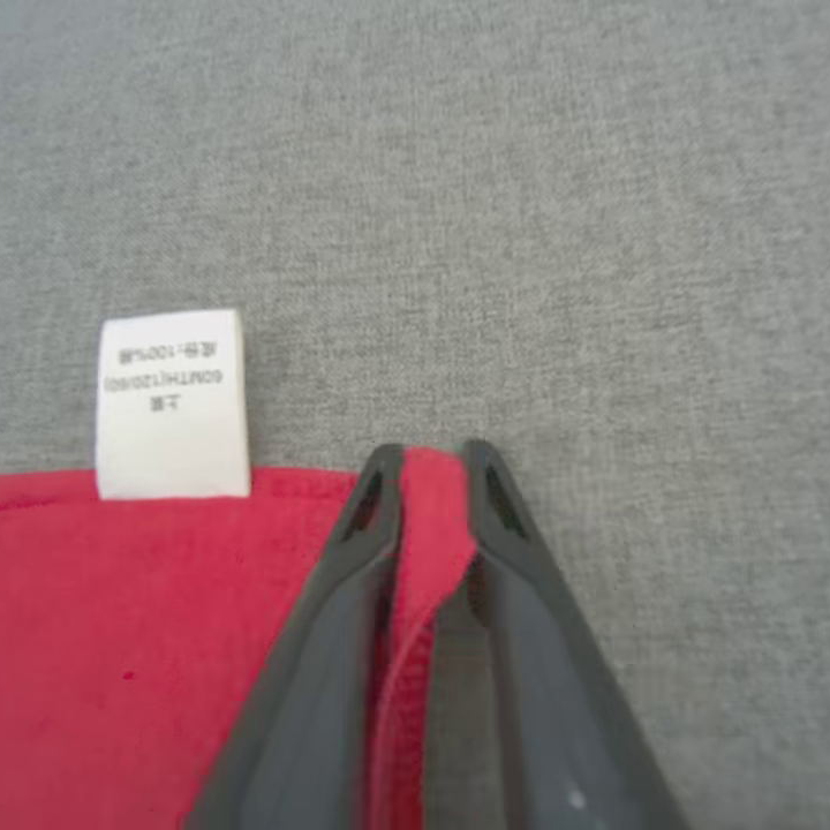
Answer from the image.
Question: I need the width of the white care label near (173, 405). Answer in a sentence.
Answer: Edge to edge, the white care label near (173, 405) spans 27 millimetres.

